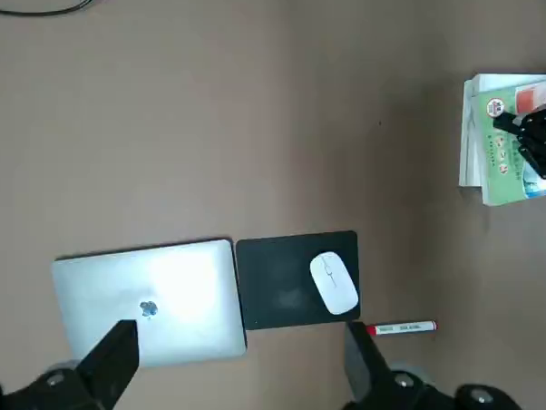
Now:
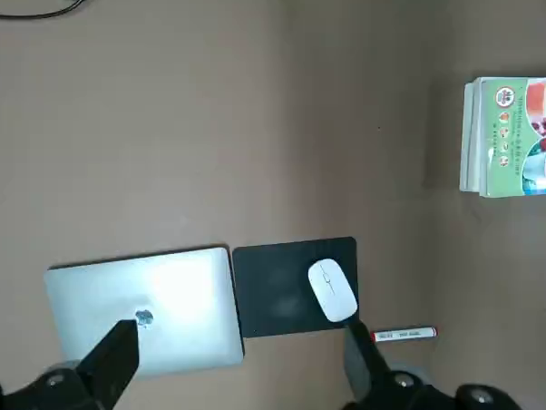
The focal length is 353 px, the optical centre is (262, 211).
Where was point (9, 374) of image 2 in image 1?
[15, 364]
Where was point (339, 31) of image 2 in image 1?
[341, 29]
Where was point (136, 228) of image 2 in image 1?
[141, 220]
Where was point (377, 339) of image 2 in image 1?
[378, 332]
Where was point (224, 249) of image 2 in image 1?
[227, 242]
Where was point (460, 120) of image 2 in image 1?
[459, 116]
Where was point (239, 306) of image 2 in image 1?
[242, 298]
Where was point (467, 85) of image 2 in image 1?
[467, 82]
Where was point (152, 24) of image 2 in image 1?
[159, 22]
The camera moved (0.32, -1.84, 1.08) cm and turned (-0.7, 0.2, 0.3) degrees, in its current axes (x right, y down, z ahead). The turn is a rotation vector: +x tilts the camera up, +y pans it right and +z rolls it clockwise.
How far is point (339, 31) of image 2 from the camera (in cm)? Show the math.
In image 1: (341, 29)
Lens distortion: small
Corrected for the turn = (341, 29) rotated by (0.7, -0.2, -0.3) degrees = (339, 23)
Disparity in y = 23 - 31 = -8 px, too small to triangulate
Depth ~ 53.9 cm
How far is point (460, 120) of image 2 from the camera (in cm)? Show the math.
In image 1: (459, 116)
Lens distortion: small
Corrected for the turn = (459, 116) rotated by (0.7, -0.2, -0.3) degrees = (458, 111)
Disparity in y = 111 - 120 = -9 px, too small to triangulate
Depth ~ 56.7 cm
